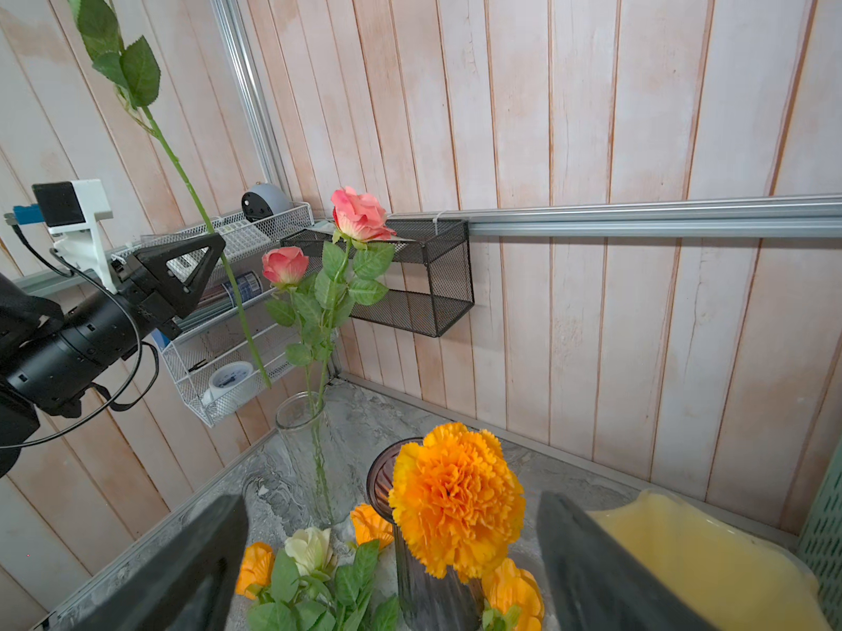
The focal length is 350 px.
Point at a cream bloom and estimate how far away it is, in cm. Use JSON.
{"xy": [307, 546], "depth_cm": 49.3}
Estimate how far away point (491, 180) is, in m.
0.535
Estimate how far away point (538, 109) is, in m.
0.464
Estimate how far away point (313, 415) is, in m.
0.522
